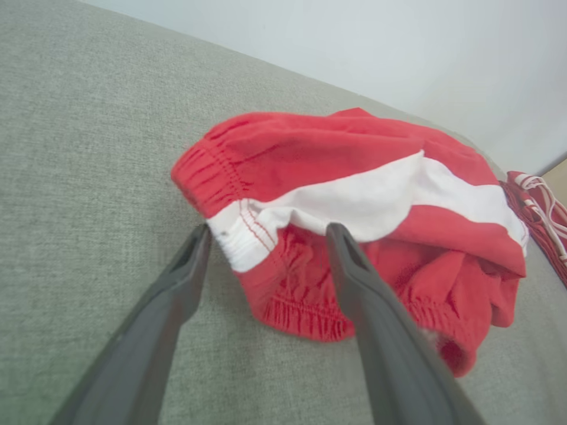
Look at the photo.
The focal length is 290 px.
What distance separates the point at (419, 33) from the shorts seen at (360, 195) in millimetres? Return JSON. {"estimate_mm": 620}
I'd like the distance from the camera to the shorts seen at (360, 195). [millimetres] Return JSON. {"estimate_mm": 123}
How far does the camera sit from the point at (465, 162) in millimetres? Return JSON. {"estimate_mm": 220}
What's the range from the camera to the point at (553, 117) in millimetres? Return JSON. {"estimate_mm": 913}
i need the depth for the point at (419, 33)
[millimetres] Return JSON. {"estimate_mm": 579}
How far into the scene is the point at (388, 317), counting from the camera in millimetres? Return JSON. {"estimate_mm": 70}
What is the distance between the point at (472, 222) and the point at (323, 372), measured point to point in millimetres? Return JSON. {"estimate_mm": 140}
